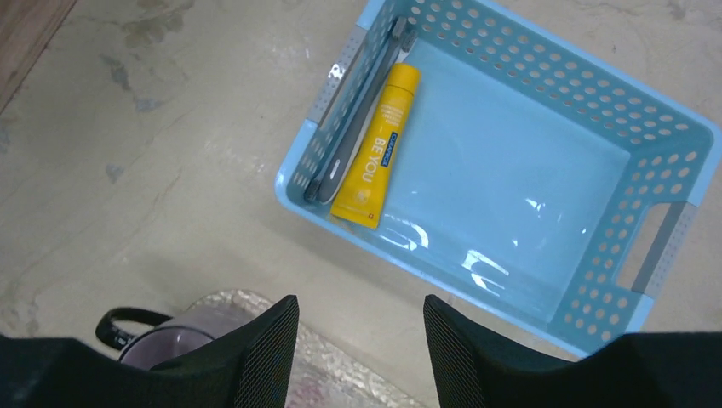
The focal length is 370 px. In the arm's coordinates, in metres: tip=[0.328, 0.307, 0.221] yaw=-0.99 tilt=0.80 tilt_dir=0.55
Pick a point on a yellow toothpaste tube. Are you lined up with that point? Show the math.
Yellow toothpaste tube: pixel (357, 207)
Where the gripper would land if it went straight down: (355, 260)
Gap right in the picture ≈ 0.002 m
Gap up in the picture ≈ 0.049 m
Picture right, in the arm's axes = (cos(yaw), sin(yaw)) = (cos(-0.99), sin(-0.99)) = (0.549, -0.836)
Picture up, in the arm's axes = (-sin(yaw), cos(yaw)) = (0.836, 0.549)
Move = gap right × picture right + gap up × picture up = 0.002 × (0.549, -0.836) + 0.049 × (0.836, 0.549) = (0.042, 0.025) m
Goal = tip + move = (0.328, 0.307) + (0.042, 0.025) = (0.370, 0.332) m
Distance to move = √(0.042² + 0.025²) = 0.049 m
Lined up (within 0.02 m)? 0.049 ≥ 0.02, so no
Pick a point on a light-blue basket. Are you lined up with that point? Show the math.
Light-blue basket: pixel (547, 148)
Where the gripper would land if it went straight down: (355, 260)
Gap right in the picture ≈ 0.188 m
Gap up in the picture ≈ 0.108 m
Picture right, in the arm's axes = (cos(yaw), sin(yaw)) = (cos(-0.99), sin(-0.99)) = (0.549, -0.836)
Picture up, in the arm's axes = (-sin(yaw), cos(yaw)) = (0.836, 0.549)
Move = gap right × picture right + gap up × picture up = 0.188 × (0.549, -0.836) + 0.108 × (0.836, 0.549) = (0.194, -0.098) m
Goal = tip + move = (0.328, 0.307) + (0.194, -0.098) = (0.522, 0.209) m
Distance to move = √(0.194² + (-0.098)²) = 0.217 m
Lined up (within 0.02 m)? 0.217 ≥ 0.02, so no
